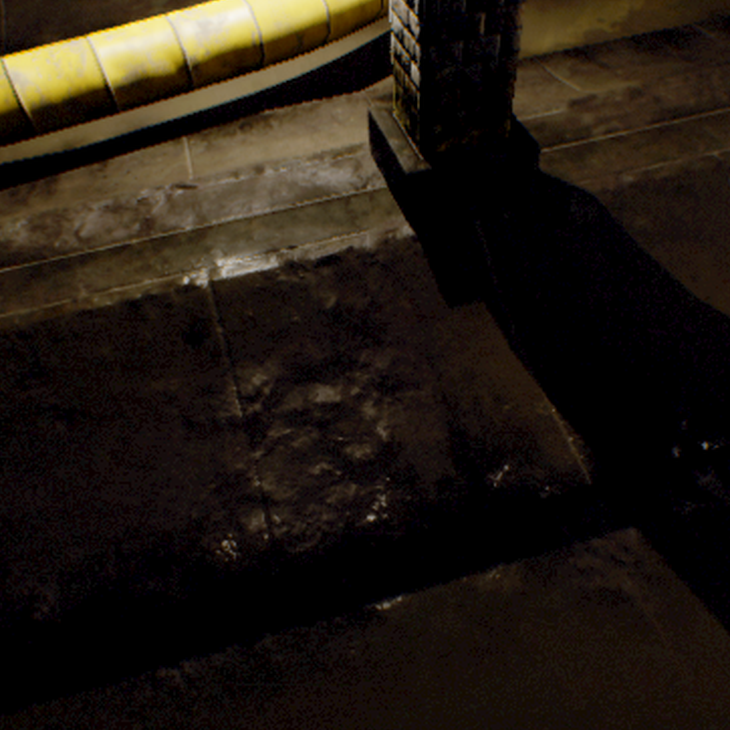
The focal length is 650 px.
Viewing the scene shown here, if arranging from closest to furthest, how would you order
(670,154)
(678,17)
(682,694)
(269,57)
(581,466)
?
(682,694), (581,466), (670,154), (269,57), (678,17)

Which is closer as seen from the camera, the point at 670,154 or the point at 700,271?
the point at 700,271

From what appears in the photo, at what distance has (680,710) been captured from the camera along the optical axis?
200 cm

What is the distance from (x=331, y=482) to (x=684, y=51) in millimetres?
4129

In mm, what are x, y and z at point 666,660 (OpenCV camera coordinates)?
(1033, 1021, 2112)

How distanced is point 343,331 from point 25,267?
59.1 inches

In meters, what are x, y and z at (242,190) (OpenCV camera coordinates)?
(-0.61, -0.84, 3.32)

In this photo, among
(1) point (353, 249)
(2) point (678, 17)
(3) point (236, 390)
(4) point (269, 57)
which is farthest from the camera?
(2) point (678, 17)

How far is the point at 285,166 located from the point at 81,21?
357cm

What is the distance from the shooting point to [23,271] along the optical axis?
3.01 m

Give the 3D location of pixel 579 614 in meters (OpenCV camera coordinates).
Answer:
(0.77, 0.91, 2.24)

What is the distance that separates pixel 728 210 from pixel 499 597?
2183 mm

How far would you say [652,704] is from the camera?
2.02 m

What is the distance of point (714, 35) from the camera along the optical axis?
485cm

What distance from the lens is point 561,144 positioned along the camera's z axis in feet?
11.2

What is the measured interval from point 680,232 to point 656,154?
46 cm

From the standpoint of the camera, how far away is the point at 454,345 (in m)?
2.86

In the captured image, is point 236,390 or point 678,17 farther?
point 678,17

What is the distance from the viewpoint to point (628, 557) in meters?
2.37

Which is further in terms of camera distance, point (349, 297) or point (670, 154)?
point (670, 154)

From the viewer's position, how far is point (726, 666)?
208 cm

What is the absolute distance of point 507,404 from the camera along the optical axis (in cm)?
271

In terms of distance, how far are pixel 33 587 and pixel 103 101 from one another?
297 centimetres
